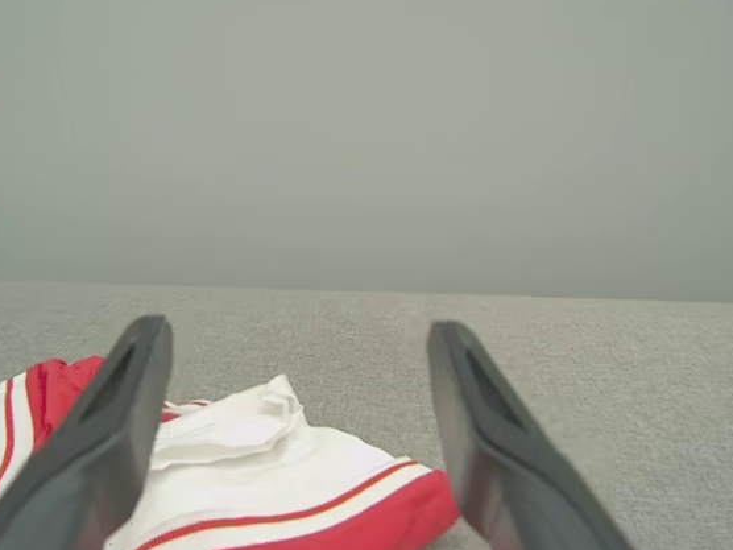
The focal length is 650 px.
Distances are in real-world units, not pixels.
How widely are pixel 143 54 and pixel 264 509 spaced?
515 mm

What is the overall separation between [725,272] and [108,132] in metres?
0.624

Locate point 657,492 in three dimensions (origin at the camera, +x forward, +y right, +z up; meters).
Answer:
(0.303, 0.127, -0.096)

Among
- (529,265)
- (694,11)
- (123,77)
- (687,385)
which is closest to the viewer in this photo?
(687,385)

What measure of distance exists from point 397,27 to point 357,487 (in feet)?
1.465

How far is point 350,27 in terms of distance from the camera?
581mm

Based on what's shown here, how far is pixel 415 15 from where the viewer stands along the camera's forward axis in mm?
574

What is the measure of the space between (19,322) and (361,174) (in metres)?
0.351

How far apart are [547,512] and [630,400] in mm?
316

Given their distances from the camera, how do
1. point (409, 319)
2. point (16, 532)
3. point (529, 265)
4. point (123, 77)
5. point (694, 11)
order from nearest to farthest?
1. point (16, 532)
2. point (409, 319)
3. point (694, 11)
4. point (123, 77)
5. point (529, 265)

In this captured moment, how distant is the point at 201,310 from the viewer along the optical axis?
1.460 ft

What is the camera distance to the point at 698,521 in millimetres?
289

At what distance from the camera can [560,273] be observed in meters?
0.679

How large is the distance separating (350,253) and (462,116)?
17.7 centimetres

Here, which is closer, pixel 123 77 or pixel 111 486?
pixel 111 486

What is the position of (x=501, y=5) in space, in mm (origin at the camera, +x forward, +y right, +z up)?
(567, 113, 227)

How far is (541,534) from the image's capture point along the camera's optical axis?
0.074 m

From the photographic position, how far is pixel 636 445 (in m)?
0.332

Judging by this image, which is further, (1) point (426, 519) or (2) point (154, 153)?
(2) point (154, 153)

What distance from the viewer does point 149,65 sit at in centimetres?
60.8

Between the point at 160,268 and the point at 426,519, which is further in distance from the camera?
the point at 160,268

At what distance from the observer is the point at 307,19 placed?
0.580m

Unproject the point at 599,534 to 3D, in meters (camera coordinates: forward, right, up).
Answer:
(0.073, 0.025, -0.028)
